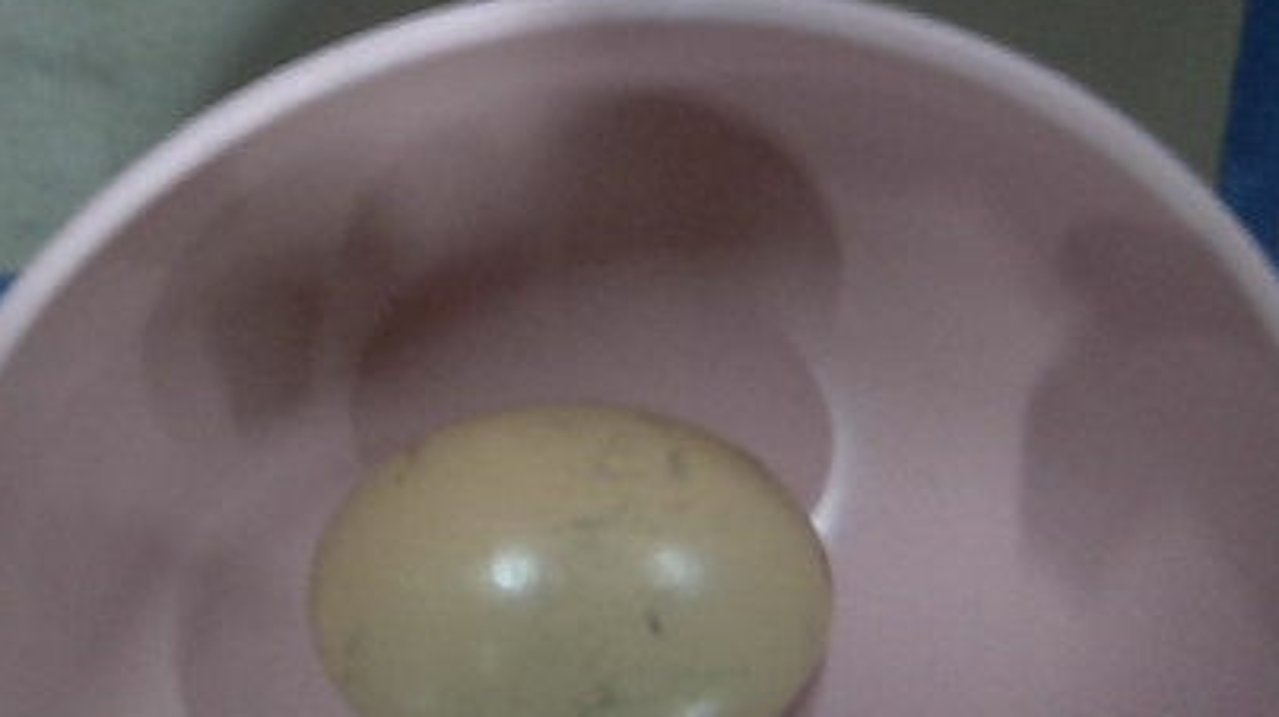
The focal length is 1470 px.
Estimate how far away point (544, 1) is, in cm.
11.7
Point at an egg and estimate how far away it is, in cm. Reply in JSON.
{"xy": [572, 598], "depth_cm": 13.8}
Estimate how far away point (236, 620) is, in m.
0.184
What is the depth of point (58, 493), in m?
0.157
